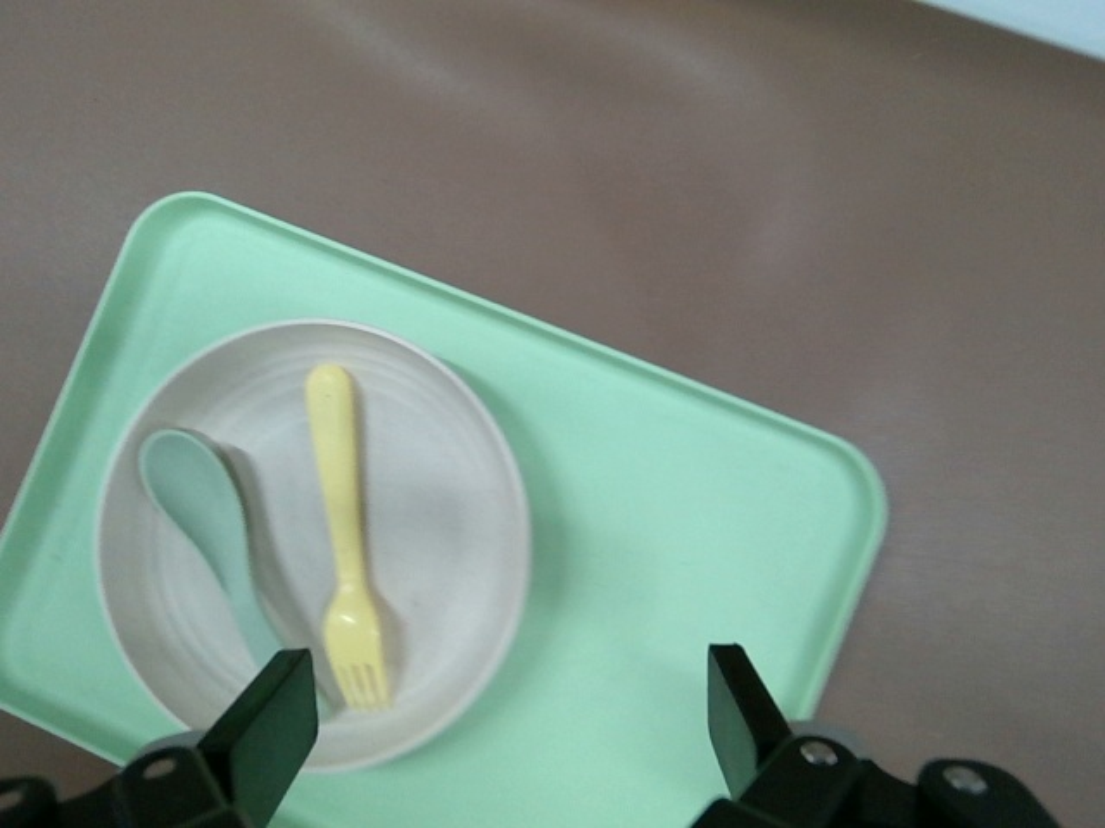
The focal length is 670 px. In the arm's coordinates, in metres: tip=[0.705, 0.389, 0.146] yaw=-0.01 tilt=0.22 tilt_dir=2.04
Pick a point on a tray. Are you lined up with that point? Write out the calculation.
Tray: pixel (700, 518)
Spot straight below the gripper: (563, 570)
Offset right in the picture ~ 0.063 m
Offset up in the picture ~ 0.023 m
Picture right, in the arm's axes = (cos(yaw), sin(yaw)) = (cos(-0.01), sin(-0.01)) = (1.000, -0.010)
Picture up, in the arm's axes = (-sin(yaw), cos(yaw)) = (0.010, 1.000)
Move = offset right * picture right + offset up * picture up = 0.063 * (1.000, -0.010) + 0.023 * (0.010, 1.000) = (0.063, 0.022) m
New position = tip + move = (0.705, 0.389) + (0.063, 0.022) = (0.768, 0.411) m
Length of the move = sqrt(0.063**2 + 0.022**2) = 0.067 m
Lined up (within 0.02 m)? 0.067 >= 0.02, so no
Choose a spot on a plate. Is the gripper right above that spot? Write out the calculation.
Plate: pixel (446, 513)
Spot straight below the gripper: (563, 570)
Offset right in the picture ~ -0.054 m
Offset up in the picture ~ 0.026 m
Picture right, in the arm's axes = (cos(yaw), sin(yaw)) = (cos(-0.01), sin(-0.01)) = (1.000, -0.010)
Picture up, in the arm's axes = (-sin(yaw), cos(yaw)) = (0.010, 1.000)
Move = offset right * picture right + offset up * picture up = -0.054 * (1.000, -0.010) + 0.026 * (0.010, 1.000) = (-0.054, 0.027) m
New position = tip + move = (0.705, 0.389) + (-0.054, 0.027) = (0.651, 0.416) m
Length of the move = sqrt((-0.054)**2 + 0.027**2) = 0.060 m
Lined up (within 0.02 m)? 0.060 >= 0.02, so no
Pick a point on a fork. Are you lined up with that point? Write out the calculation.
Fork: pixel (351, 628)
Spot straight below the gripper: (563, 570)
Offset right in the picture ~ -0.097 m
Offset up in the picture ~ -0.025 m
Picture right, in the arm's axes = (cos(yaw), sin(yaw)) = (cos(-0.01), sin(-0.01)) = (1.000, -0.010)
Picture up, in the arm's axes = (-sin(yaw), cos(yaw)) = (0.010, 1.000)
Move = offset right * picture right + offset up * picture up = -0.097 * (1.000, -0.010) + (-0.025) * (0.010, 1.000) = (-0.097, -0.024) m
New position = tip + move = (0.705, 0.389) + (-0.097, -0.024) = (0.608, 0.365) m
Length of the move = sqrt((-0.097)**2 + (-0.024)**2) = 0.100 m
Lined up (within 0.02 m)? 0.100 >= 0.02, so no
